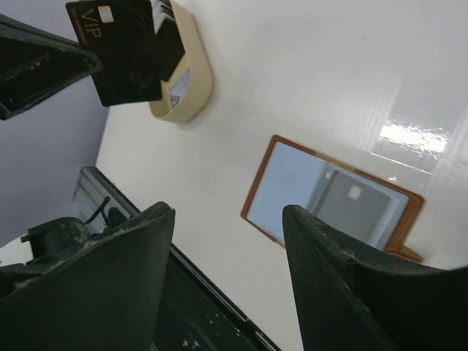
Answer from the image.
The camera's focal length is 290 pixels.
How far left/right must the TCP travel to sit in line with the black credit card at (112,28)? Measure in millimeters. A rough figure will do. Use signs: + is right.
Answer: -91
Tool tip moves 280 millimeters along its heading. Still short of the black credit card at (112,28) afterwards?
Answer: no
